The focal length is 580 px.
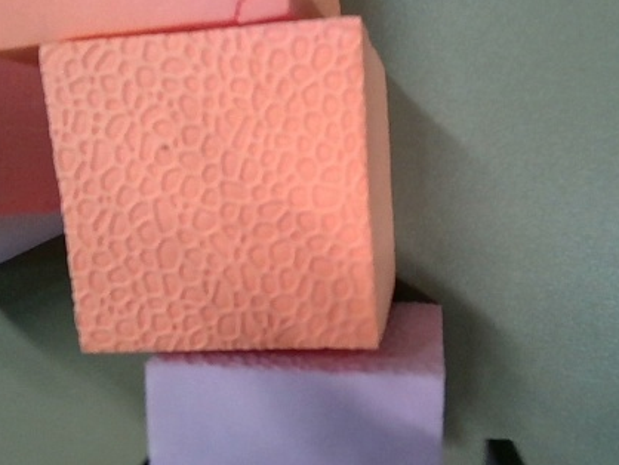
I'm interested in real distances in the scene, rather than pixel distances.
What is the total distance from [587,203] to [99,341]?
0.126 meters

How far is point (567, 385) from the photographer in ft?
0.520

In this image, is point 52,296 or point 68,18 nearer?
point 68,18

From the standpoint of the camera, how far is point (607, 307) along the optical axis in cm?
15.4

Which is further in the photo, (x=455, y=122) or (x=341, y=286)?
(x=455, y=122)

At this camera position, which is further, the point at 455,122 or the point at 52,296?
the point at 52,296

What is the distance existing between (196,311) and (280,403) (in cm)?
2.4

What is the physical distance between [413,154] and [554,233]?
4.5 cm

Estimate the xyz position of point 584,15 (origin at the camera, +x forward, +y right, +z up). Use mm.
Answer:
(147, 73, 58)

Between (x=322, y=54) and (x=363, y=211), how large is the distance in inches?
1.12

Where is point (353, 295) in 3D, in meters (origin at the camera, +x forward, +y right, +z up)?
(0.106, 0.008, -0.012)

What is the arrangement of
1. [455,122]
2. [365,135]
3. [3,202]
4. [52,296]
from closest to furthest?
[365,135], [3,202], [455,122], [52,296]

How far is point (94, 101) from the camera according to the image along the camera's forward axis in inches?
4.41

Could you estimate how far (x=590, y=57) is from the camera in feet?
0.485

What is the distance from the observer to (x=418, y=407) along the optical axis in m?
0.107

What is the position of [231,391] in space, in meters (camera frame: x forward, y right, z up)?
(0.115, -0.015, -0.032)

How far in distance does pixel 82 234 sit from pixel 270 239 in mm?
37

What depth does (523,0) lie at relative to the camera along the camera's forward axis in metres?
0.150

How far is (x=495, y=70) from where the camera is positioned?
153 mm

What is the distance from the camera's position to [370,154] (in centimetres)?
10.9

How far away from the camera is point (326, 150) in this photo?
104 mm

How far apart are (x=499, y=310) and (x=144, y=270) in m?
0.099

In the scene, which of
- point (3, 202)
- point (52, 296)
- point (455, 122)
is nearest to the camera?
point (3, 202)
